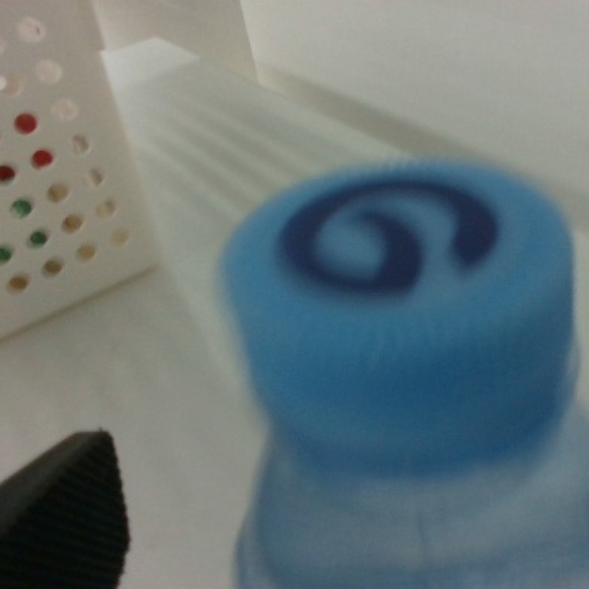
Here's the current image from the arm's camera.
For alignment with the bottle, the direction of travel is right.
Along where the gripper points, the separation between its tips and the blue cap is 20.6 cm.
